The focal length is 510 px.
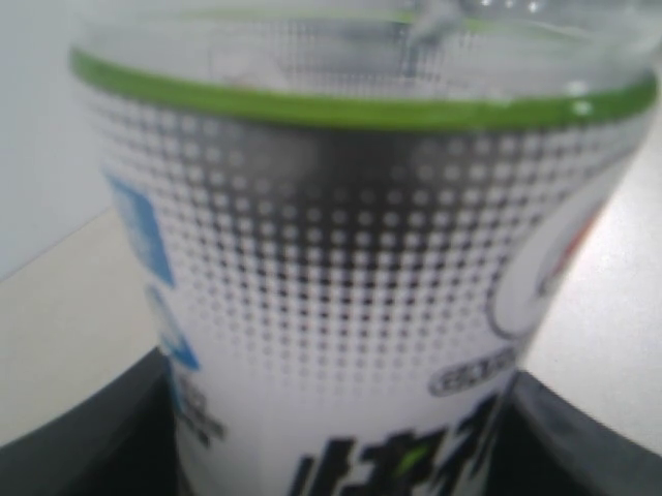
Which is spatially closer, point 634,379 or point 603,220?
point 634,379

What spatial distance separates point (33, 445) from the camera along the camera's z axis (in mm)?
68

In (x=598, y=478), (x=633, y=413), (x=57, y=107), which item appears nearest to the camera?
(x=598, y=478)

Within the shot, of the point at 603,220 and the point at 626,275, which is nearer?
the point at 626,275

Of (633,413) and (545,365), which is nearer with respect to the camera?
(633,413)

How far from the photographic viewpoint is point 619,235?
0.254 meters

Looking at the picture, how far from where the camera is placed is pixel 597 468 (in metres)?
0.065

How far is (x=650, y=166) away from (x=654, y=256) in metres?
0.099

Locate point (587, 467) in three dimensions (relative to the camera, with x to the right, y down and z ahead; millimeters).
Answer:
(33, 31, 65)

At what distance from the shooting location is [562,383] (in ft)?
0.602

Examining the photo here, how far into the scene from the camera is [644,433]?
6.32 inches

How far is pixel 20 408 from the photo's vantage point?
237mm

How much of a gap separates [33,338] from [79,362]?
50 millimetres

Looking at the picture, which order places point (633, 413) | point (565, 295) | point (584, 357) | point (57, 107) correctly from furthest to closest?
1. point (57, 107)
2. point (565, 295)
3. point (584, 357)
4. point (633, 413)

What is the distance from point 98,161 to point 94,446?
16.22 inches

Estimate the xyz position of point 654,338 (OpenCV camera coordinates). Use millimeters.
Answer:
(122, 43, 193)

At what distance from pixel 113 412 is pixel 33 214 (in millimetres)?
362

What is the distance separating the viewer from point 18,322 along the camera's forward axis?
0.308 meters

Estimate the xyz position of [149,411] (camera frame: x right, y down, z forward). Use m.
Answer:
(-0.027, 0.028, 0.077)

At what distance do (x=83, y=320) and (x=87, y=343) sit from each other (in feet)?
0.088

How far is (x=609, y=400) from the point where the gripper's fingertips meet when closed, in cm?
11.1

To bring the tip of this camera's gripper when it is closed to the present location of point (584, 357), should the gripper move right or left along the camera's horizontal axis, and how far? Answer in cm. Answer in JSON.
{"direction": "right", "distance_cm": 9.4}

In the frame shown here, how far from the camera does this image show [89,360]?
258 mm

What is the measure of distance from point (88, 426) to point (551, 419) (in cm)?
6.9

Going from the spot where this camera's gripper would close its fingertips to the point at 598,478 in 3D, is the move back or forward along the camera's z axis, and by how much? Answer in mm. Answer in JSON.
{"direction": "back", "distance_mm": 57}

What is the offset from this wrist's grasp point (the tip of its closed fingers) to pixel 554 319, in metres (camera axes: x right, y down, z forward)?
(0.092, 0.007, 0.093)

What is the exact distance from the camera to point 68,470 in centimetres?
6.2
